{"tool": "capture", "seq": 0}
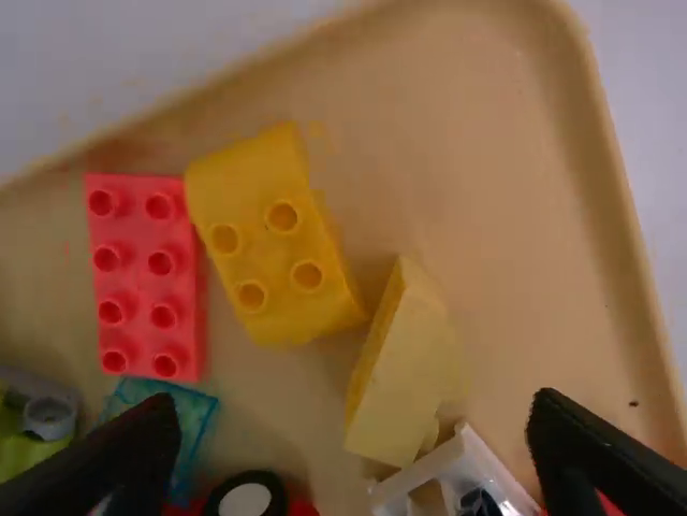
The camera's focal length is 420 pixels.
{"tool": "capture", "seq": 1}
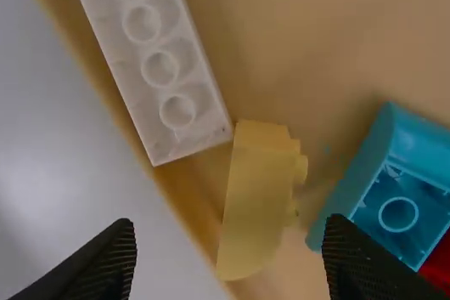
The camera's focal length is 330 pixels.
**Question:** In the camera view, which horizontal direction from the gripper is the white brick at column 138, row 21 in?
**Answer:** left

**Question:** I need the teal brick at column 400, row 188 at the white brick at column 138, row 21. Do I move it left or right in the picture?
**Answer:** left

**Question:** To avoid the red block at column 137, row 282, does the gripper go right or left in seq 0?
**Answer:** right

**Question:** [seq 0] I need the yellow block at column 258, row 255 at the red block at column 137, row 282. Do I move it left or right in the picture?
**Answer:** left

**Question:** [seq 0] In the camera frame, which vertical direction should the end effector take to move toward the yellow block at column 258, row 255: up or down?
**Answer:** up

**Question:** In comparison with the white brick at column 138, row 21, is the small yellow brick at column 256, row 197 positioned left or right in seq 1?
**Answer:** right

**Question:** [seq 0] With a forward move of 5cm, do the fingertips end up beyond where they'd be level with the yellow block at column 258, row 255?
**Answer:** Yes.

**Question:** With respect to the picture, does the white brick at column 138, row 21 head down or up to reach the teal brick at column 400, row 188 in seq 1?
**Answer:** down

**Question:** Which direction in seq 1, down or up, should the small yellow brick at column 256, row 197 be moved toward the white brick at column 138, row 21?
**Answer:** up

